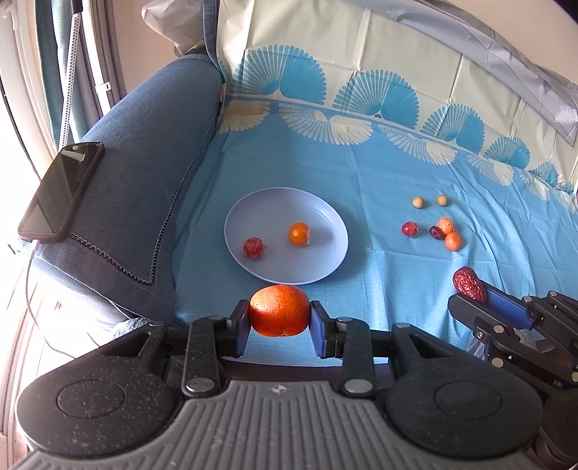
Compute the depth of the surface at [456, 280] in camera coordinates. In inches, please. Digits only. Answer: 6.2
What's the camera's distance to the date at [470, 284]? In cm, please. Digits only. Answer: 15.0
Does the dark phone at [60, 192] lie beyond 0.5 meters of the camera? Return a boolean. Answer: False
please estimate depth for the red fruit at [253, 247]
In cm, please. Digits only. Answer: 39.8
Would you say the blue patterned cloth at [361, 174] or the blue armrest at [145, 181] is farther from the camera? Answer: blue patterned cloth
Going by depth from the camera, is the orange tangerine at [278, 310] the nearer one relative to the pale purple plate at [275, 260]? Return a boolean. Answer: True
